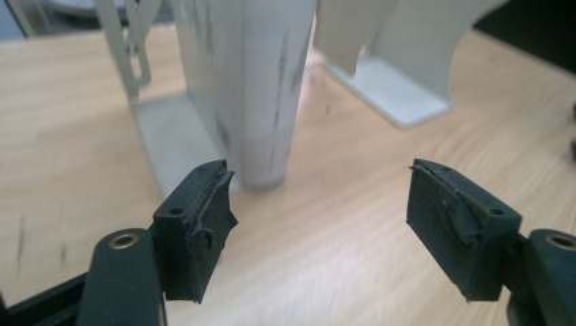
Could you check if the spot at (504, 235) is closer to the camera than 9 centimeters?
yes
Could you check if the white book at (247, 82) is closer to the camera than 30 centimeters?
yes
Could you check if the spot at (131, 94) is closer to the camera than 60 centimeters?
yes
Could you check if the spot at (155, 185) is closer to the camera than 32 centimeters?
yes
